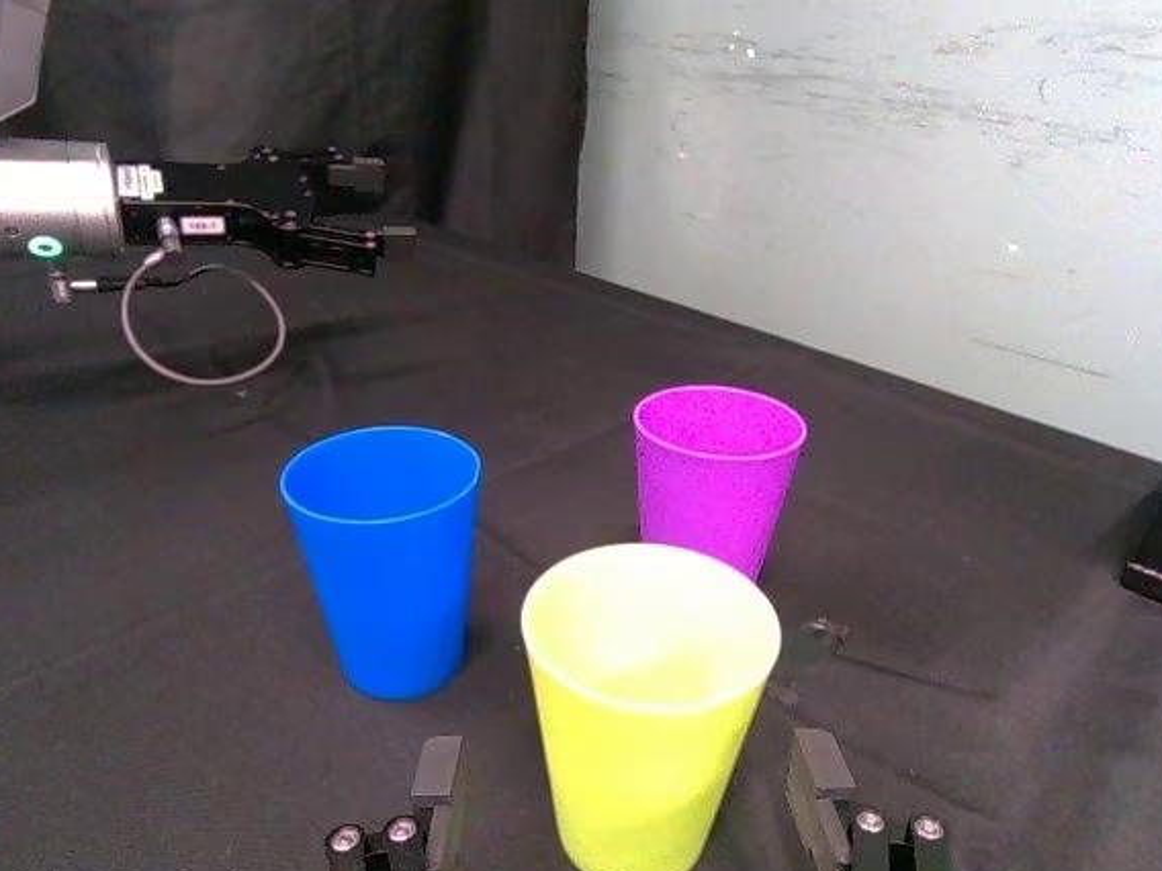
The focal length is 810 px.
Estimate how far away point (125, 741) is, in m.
0.27
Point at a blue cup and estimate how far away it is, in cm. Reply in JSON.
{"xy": [387, 555], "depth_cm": 24.0}
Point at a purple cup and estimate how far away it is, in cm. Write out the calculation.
Position in the image: (717, 477)
Edge pixels: (635, 446), (786, 496)
Apparent span = √((786 − 635)² + (496 − 446)²) = 159 px
True span ≈ 5.8 cm
Distance from the camera = focal length × true span / apparent span = 810 × 5.8 / 159 = 29.5 cm
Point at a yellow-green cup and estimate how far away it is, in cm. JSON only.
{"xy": [649, 706], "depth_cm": 17.3}
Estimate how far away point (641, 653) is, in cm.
23.3
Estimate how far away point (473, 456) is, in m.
0.27
